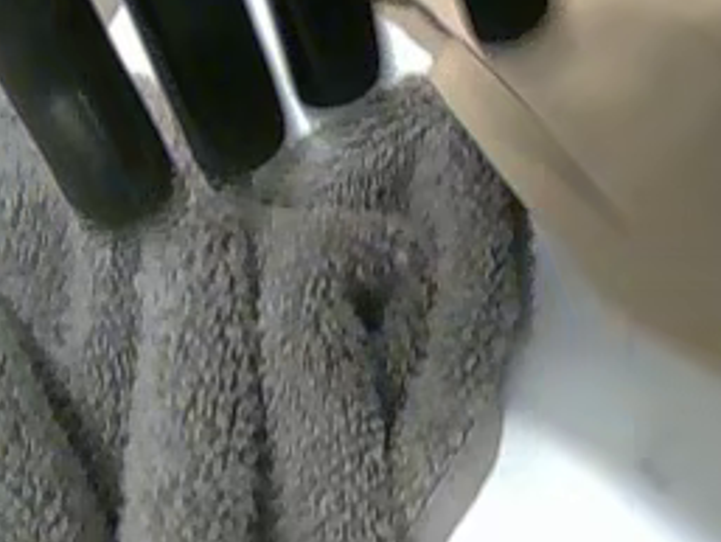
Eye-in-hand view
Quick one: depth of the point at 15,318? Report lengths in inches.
around 9.2 inches
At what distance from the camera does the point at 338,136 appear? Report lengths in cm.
around 24.1 centimetres
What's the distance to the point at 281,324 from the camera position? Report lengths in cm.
around 21.2 centimetres
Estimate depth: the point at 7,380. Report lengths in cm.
around 21.7 centimetres
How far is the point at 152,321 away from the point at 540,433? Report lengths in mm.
around 76 millimetres
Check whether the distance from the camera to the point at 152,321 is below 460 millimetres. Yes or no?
yes
